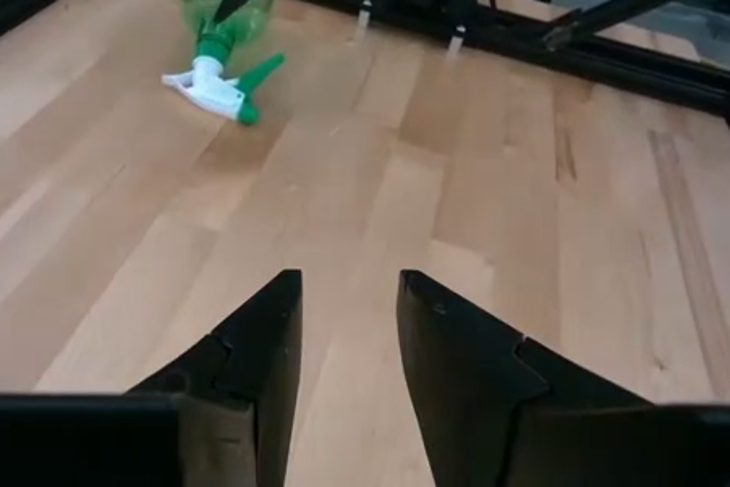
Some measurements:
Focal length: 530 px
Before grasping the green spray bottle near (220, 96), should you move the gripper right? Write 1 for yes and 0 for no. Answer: 0
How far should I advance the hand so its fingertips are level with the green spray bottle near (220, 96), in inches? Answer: Around 14.1 inches
